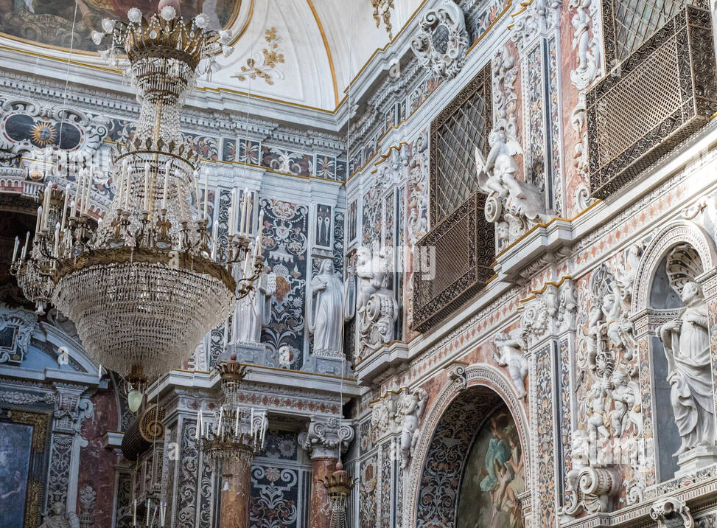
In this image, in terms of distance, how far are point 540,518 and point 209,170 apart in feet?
25.4

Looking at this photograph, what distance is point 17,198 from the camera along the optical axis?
52.0ft

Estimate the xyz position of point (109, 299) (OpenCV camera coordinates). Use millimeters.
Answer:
(-1863, 263, 8934)

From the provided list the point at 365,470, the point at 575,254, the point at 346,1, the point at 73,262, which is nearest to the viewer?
the point at 73,262

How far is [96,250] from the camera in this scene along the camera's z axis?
8931mm

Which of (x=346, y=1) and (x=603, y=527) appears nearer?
(x=603, y=527)

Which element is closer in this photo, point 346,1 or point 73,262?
point 73,262

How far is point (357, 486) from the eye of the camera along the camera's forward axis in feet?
47.3

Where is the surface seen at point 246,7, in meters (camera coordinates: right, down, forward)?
(-1.62, -3.71, 17.37)

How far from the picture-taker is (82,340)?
944 centimetres

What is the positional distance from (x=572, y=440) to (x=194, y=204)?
6.79 meters

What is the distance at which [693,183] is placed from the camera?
9.09 metres

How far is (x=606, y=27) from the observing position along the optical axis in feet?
35.5

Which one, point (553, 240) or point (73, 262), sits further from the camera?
point (553, 240)

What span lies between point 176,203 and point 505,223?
352 cm

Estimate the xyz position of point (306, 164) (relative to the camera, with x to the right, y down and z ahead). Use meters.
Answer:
(-0.73, -1.40, 16.71)

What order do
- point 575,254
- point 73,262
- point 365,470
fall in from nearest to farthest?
point 73,262 → point 575,254 → point 365,470

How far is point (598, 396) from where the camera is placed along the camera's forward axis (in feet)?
32.2

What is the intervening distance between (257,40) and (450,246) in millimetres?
5892

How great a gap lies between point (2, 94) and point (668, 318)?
10034 mm

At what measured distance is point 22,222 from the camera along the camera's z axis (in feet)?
55.8

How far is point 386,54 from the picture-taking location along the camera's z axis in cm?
1510

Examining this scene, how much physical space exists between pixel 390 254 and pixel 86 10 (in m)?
5.79
